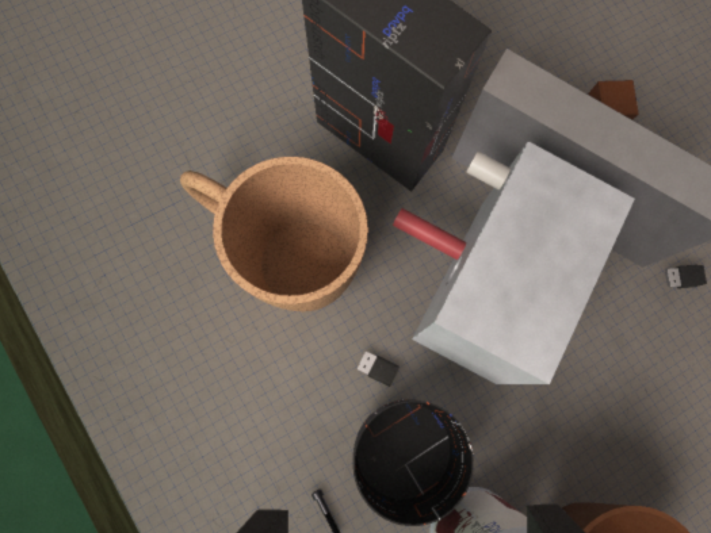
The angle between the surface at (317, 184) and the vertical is 3 deg.
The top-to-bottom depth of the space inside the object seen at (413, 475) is 6 cm.
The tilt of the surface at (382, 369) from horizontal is 1 deg.
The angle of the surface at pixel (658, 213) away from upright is 0 deg.
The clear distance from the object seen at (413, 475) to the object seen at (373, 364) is 1 cm.
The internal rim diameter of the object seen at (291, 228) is 8 cm.
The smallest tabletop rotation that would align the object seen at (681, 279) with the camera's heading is 82 deg.
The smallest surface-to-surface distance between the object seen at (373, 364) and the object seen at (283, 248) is 4 cm.
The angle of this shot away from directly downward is 12 deg.
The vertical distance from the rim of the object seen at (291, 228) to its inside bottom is 9 cm.
